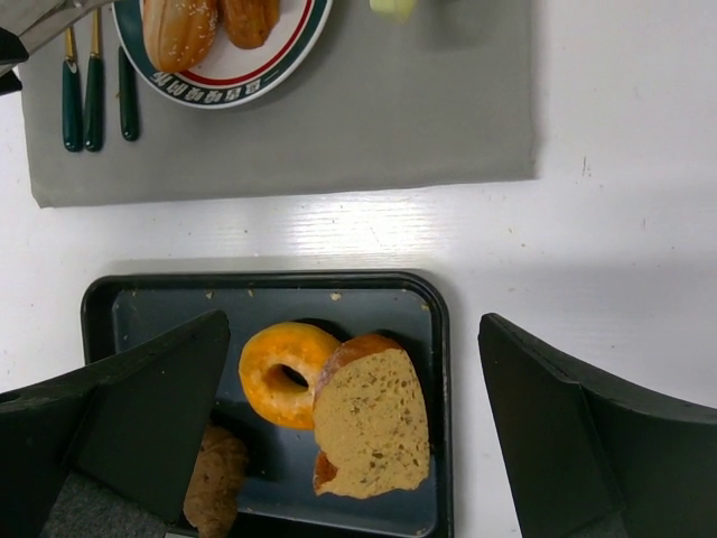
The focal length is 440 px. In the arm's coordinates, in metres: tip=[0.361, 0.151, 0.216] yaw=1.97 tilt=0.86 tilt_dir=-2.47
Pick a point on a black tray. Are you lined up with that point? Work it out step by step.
Black tray: at (443, 370)
Going straight down, the gripper lands at: (439, 277)
Gap right in the image ≈ 0.007 m
Gap up in the image ≈ -0.066 m
Image right, in the arm's axes = (cos(yaw), sin(yaw)) = (cos(1.97), sin(1.97)) = (-0.389, 0.921)
Image up, in the arm's axes = (-sin(yaw), cos(yaw)) = (-0.921, -0.389)
Move = gap right × image right + gap up × image up = 0.007 × (-0.389, 0.921) + (-0.066) × (-0.921, -0.389) = (0.058, 0.032) m
New position = tip + move = (0.361, 0.151) + (0.058, 0.032) = (0.419, 0.183) m
Length of the move = √(0.058² + 0.032²) = 0.066 m
Lined up (within 0.02 m)? 0.066 ≥ 0.02, so no
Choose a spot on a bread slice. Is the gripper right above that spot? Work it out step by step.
Bread slice: at (372, 420)
Going straight down, the gripper lands at: (439, 277)
Gap right in the image ≈ -0.041 m
Gap up in the image ≈ -0.101 m
Image right, in the arm's axes = (cos(yaw), sin(yaw)) = (cos(1.97), sin(1.97)) = (-0.389, 0.921)
Image up, in the arm's axes = (-sin(yaw), cos(yaw)) = (-0.921, -0.389)
Move = gap right × image right + gap up × image up = -0.041 × (-0.389, 0.921) + (-0.101) × (-0.921, -0.389) = (0.109, 0.002) m
New position = tip + move = (0.361, 0.151) + (0.109, 0.002) = (0.470, 0.153) m
Length of the move = √(0.109² + 0.002²) = 0.109 m
Lined up (within 0.02 m)? 0.109 ≥ 0.02, so no
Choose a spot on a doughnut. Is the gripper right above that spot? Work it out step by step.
Doughnut: at (286, 370)
Going straight down, the gripper lands at: (439, 277)
Gap right in the image ≈ -0.125 m
Gap up in the image ≈ -0.081 m
Image right, in the arm's axes = (cos(yaw), sin(yaw)) = (cos(1.97), sin(1.97)) = (-0.389, 0.921)
Image up, in the arm's axes = (-sin(yaw), cos(yaw)) = (-0.921, -0.389)
Move = gap right × image right + gap up × image up = -0.125 × (-0.389, 0.921) + (-0.081) × (-0.921, -0.389) = (0.123, -0.084) m
New position = tip + move = (0.361, 0.151) + (0.123, -0.084) = (0.484, 0.067) m
Length of the move = √(0.123² + (-0.084)²) = 0.149 m
Lined up (within 0.02 m)? 0.149 ≥ 0.02, so no
